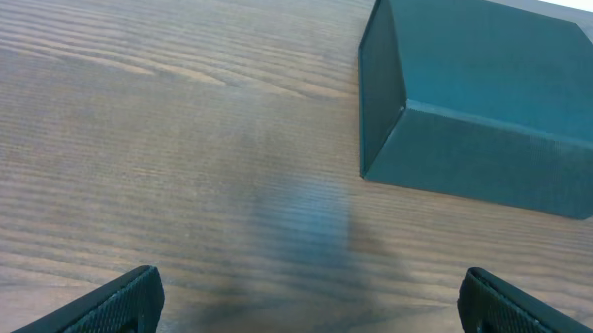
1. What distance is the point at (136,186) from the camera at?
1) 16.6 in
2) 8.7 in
2)
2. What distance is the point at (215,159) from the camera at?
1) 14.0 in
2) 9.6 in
2)
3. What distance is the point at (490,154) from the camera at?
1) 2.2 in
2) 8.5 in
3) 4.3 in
2)
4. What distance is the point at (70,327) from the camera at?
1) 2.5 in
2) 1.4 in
1)
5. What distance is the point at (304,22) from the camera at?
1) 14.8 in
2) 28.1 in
1)
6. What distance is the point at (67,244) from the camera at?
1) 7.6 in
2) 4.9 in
1)
